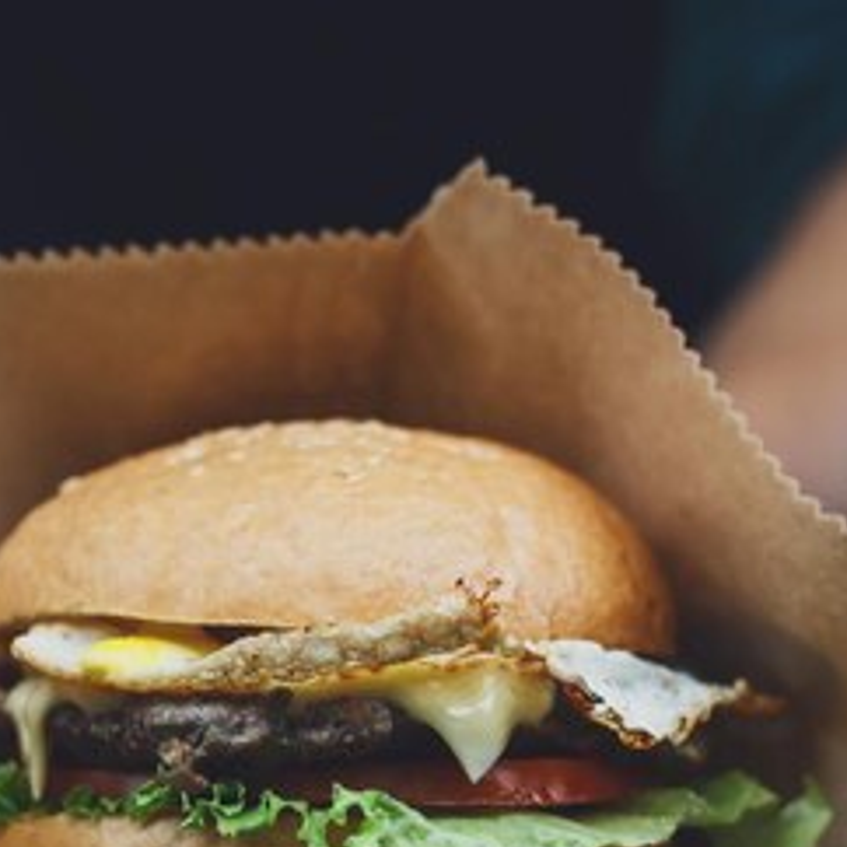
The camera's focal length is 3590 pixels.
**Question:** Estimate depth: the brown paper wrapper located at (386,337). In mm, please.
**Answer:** The depth is 609 mm.

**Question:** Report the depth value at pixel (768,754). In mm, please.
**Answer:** That's 585 mm.

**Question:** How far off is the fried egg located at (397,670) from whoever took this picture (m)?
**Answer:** 0.541 m from the camera.

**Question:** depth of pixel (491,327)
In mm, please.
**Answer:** Close to 591 mm.

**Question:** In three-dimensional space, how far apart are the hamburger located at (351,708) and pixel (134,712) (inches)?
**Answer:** Approximately 1.4 in.

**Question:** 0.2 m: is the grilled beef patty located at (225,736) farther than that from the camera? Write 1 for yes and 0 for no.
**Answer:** 1

